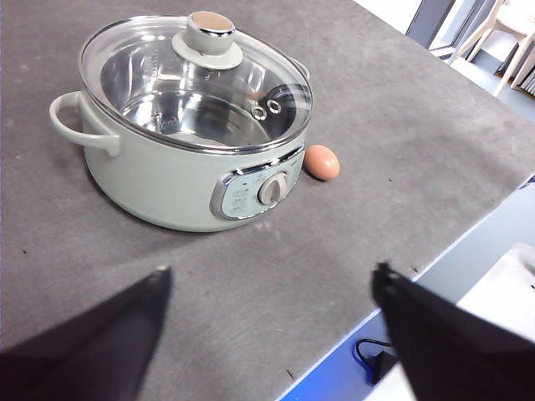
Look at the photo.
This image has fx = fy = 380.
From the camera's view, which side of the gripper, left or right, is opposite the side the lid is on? Right.
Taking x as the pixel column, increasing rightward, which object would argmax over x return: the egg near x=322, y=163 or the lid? The egg.
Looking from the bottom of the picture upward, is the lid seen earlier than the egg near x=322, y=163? No.
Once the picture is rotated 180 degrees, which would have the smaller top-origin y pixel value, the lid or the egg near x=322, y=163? The egg.
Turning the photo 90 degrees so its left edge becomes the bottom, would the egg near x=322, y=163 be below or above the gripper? Above.
